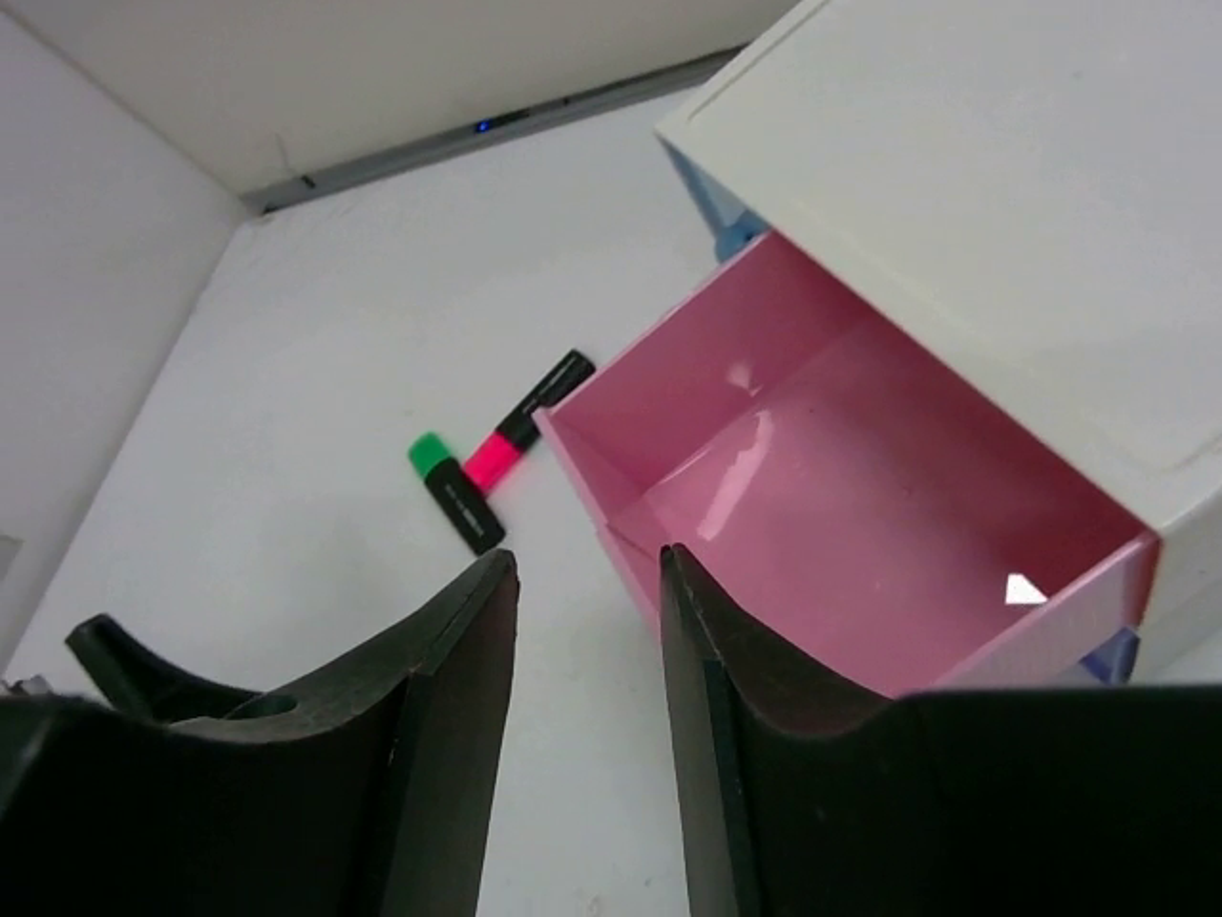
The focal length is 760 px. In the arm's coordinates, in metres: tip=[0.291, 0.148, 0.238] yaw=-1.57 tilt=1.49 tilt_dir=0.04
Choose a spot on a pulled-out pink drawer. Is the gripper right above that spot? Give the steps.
Pulled-out pink drawer: pixel (774, 430)
Spot straight below the gripper: (856, 771)
Offset right in the picture ≈ 0.011 m (as if seen from straight overhead; perspective puts the point's pixel left of the landing spot)
Offset up in the picture ≈ 0.109 m
Picture right, in the arm's axes = (cos(yaw), sin(yaw)) = (cos(-1.57), sin(-1.57)) = (0.001, -1.000)
Picture up, in the arm's axes = (-sin(yaw), cos(yaw)) = (1.000, 0.001)
Move = offset right × picture right + offset up × picture up = 0.011 × (0.001, -1.000) + 0.109 × (1.000, 0.001) = (0.109, -0.011) m
Goal = tip + move = (0.291, 0.148) + (0.109, -0.011) = (0.400, 0.137) m
Length of the move = √(0.109² + (-0.011)²) = 0.110 m
Lined up (within 0.02 m)? 0.110 ≥ 0.02, so no
